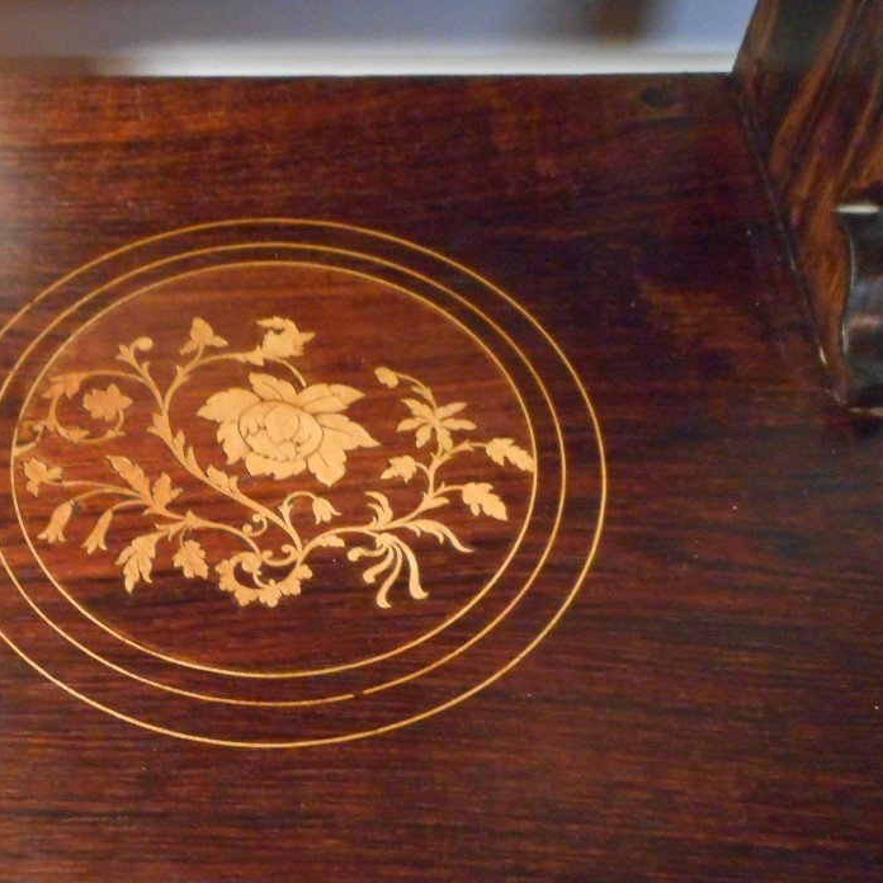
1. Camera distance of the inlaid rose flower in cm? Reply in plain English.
The inlaid rose flower sits about 61.0 centimeters away.
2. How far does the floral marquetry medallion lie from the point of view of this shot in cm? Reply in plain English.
The camera is 59.9 centimeters from the floral marquetry medallion.
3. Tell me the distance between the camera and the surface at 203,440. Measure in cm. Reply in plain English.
About 60.7 centimeters.
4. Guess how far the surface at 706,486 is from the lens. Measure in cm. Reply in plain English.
Its depth is about 60.1 centimeters.
